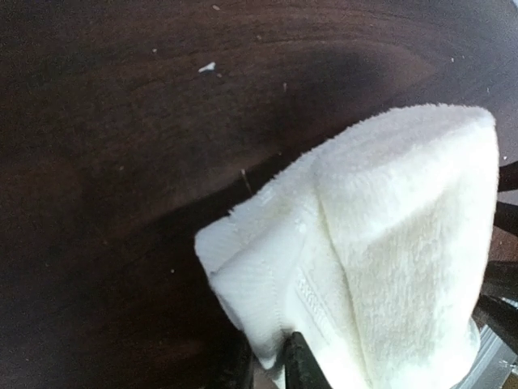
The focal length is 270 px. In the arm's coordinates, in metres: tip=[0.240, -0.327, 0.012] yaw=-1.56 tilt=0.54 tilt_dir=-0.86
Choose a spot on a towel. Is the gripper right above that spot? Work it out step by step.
Towel: pixel (357, 251)
Where the gripper would land: (268, 344)
Gap right in the image ~ 0.019 m
Gap up in the image ~ 0.040 m
Image right, in the arm's axes = (cos(yaw), sin(yaw)) = (cos(-1.56), sin(-1.56)) = (0.011, -1.000)
Image up, in the arm's axes = (-sin(yaw), cos(yaw)) = (1.000, 0.011)
Move = gap right * image right + gap up * image up = 0.019 * (0.011, -1.000) + 0.040 * (1.000, 0.011) = (0.040, -0.019) m
Target = tip + move = (0.240, -0.327) + (0.040, -0.019) = (0.280, -0.346) m
Distance to move = sqrt(0.040**2 + (-0.019)**2) = 0.044 m
Lined up (within 0.02 m)? 0.044 >= 0.02, so no
